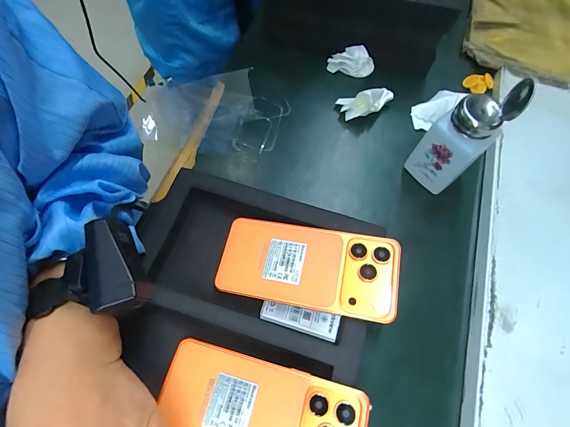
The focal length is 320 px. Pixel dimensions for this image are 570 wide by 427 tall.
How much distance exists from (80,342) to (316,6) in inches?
15.54

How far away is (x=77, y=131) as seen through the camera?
0.236 meters

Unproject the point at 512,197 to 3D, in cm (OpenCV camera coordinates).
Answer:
(24.8, -1.7, 34.9)

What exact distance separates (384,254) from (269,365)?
0.137m

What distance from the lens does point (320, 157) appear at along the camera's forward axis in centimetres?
37.9

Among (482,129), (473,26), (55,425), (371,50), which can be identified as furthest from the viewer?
(473,26)

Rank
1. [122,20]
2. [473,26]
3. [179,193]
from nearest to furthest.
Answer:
[179,193]
[473,26]
[122,20]

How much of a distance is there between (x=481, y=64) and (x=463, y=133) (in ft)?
0.761

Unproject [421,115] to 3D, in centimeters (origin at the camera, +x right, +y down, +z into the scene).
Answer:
(17.3, -12.4, 40.6)

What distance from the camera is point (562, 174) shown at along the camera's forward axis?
1.215 ft

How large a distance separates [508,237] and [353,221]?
0.162 meters

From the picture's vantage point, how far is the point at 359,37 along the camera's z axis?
0.395 metres

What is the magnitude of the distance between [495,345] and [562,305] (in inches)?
3.42

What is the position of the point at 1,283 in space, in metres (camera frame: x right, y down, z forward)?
(-0.176, 0.043, 0.198)

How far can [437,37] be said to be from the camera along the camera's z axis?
0.388m

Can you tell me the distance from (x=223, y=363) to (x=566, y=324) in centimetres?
31.6

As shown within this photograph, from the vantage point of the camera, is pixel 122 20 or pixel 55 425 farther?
pixel 122 20

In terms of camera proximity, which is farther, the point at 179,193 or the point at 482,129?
the point at 179,193

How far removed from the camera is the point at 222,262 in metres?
0.307

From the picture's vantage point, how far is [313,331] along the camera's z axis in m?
0.293

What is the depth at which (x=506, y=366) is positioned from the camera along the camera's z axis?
276 mm

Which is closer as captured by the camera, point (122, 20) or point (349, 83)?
point (349, 83)

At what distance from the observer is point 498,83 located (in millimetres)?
448
